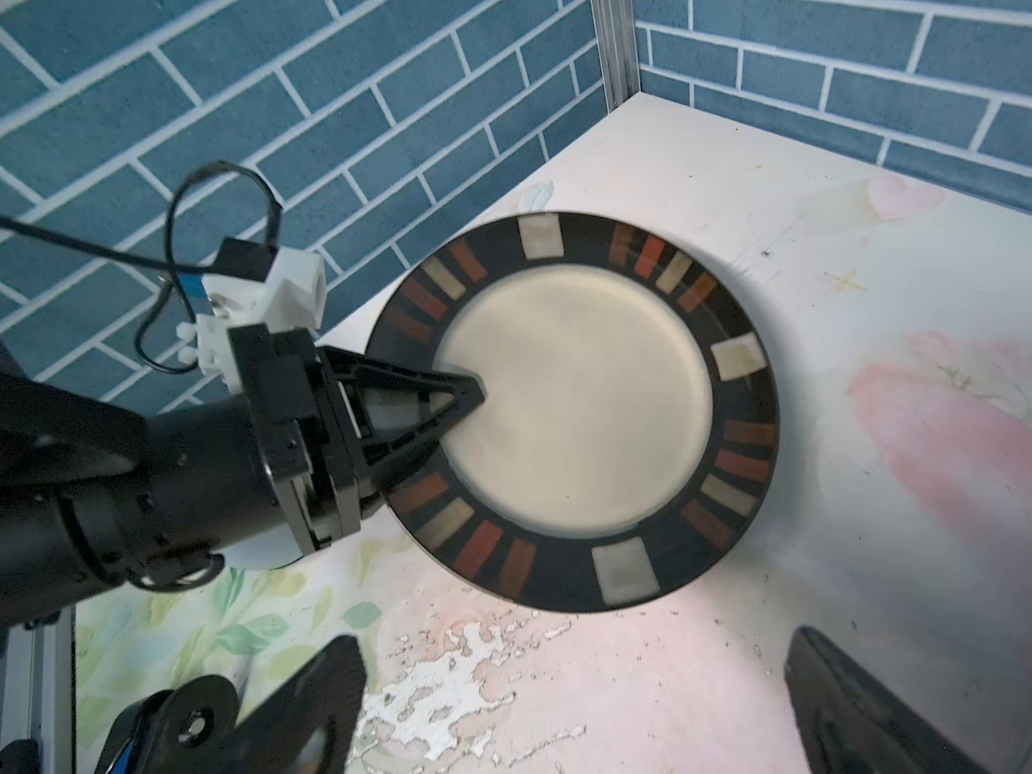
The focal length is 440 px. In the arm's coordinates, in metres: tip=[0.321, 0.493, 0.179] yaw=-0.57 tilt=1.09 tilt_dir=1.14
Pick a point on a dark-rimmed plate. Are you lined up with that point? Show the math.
Dark-rimmed plate: at (575, 408)
Where the gripper would land if it went straight down: (640, 696)
Gap right in the picture ≈ -0.018 m
Gap up in the picture ≈ 0.128 m
Picture right, in the arm's axes = (cos(yaw), sin(yaw)) = (cos(-0.57), sin(-0.57)) = (0.842, -0.540)
Picture up, in the arm's axes = (-sin(yaw), cos(yaw)) = (0.540, 0.842)
Move = gap right × picture right + gap up × picture up = -0.018 × (0.842, -0.540) + 0.128 × (0.540, 0.842) = (0.054, 0.117) m
Target = tip + move = (0.321, 0.493) + (0.054, 0.117) = (0.375, 0.610) m
Length of the move = √(0.054² + 0.117²) = 0.129 m
Lined up (within 0.02 m)? 0.129 ≥ 0.02, so no
